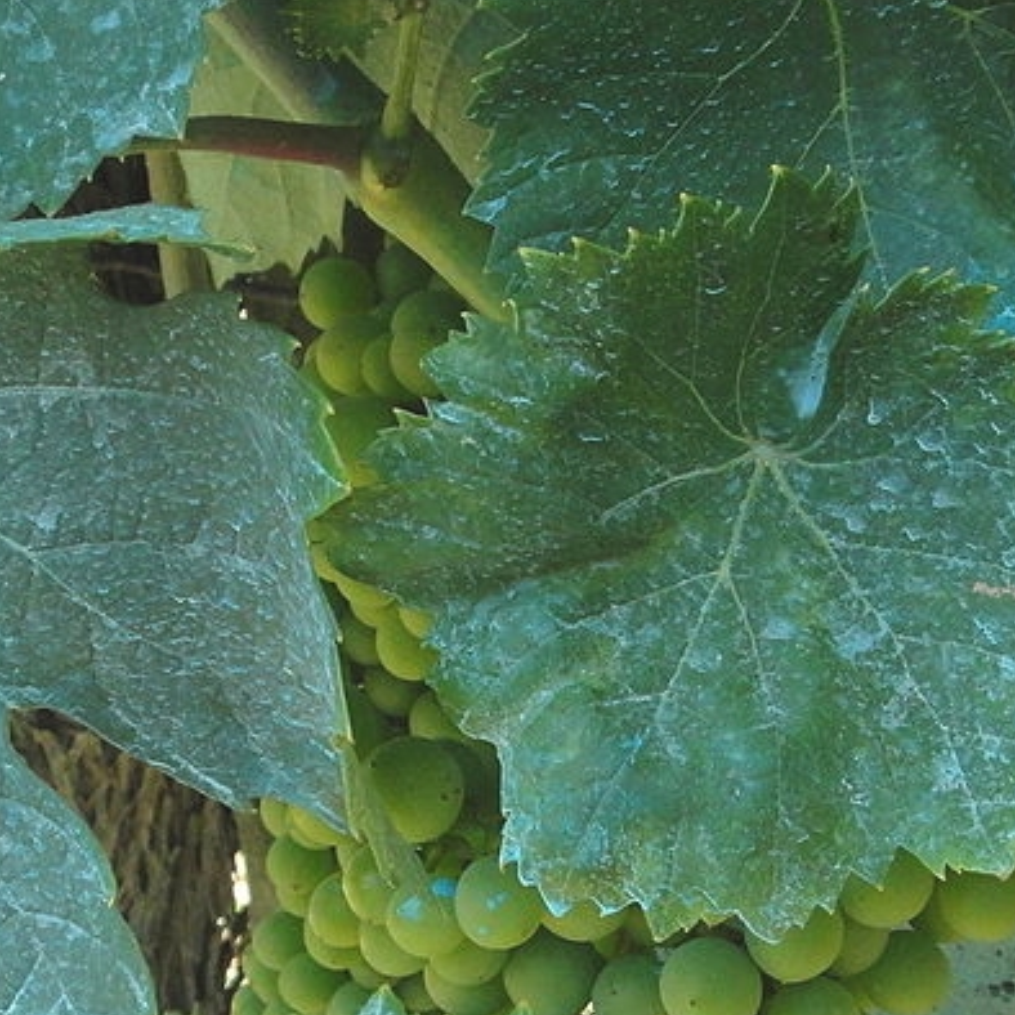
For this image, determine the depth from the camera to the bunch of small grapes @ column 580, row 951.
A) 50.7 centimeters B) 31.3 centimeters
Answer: A
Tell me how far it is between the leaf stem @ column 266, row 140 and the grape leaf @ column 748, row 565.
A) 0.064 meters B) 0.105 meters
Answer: B
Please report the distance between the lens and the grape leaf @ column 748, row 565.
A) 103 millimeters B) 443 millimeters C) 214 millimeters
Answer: B
